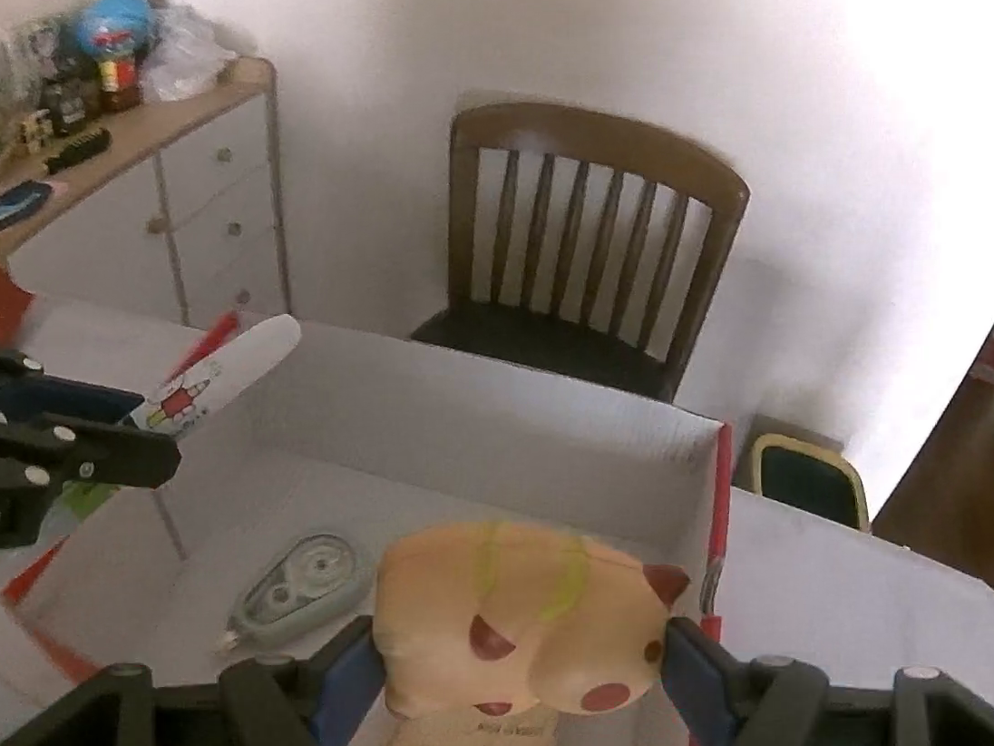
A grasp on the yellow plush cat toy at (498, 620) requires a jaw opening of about 0.037 meters.
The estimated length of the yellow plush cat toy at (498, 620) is 0.060 meters.
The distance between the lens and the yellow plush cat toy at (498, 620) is 0.129 meters.
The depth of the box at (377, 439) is 0.389 meters.
